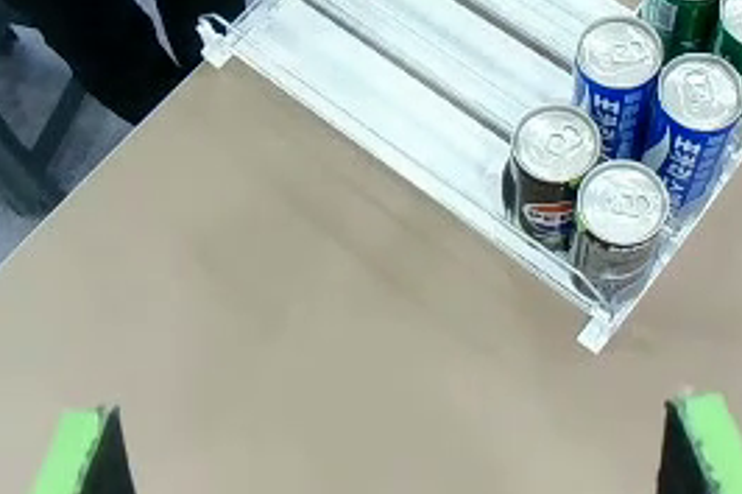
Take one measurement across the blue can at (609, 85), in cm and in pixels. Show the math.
Physical span ≈ 4.6 cm
Opposite edges: (576, 79), (653, 93)
Span in the image = √((653 - 576)² + (93 - 79)²) = 78 px
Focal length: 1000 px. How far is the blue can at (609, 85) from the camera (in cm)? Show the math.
Distance = focal length · physical span / span in the image = 1000 · 4.6 / 78 = 59.0 cm
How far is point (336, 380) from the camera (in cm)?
64.8
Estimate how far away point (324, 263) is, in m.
0.69
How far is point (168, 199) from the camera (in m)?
0.73
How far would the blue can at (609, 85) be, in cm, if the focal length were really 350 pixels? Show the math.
Distance = focal length · physical span / span in the image = 350 · 4.6 / 78 = 20.6 cm
